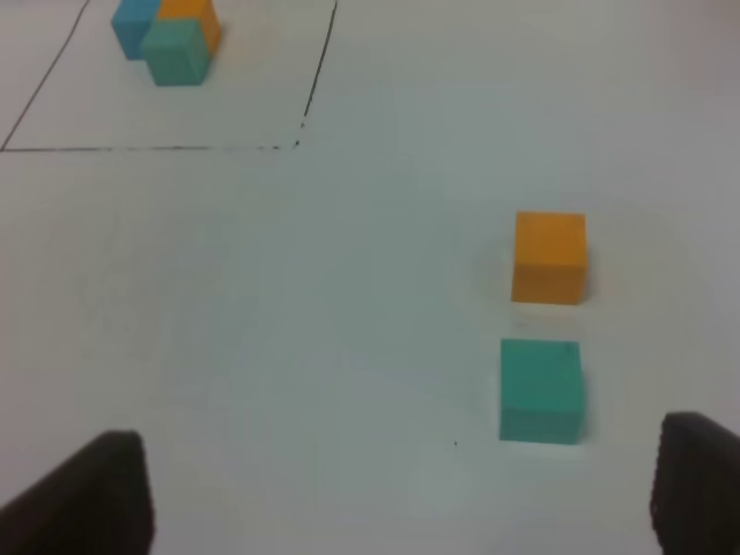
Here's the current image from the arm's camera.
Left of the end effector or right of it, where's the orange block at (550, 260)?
right
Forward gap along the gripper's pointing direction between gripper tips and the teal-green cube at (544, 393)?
20.4 cm
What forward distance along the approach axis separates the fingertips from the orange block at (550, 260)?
27.6 cm
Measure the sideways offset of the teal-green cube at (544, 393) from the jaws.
right 9.0 cm
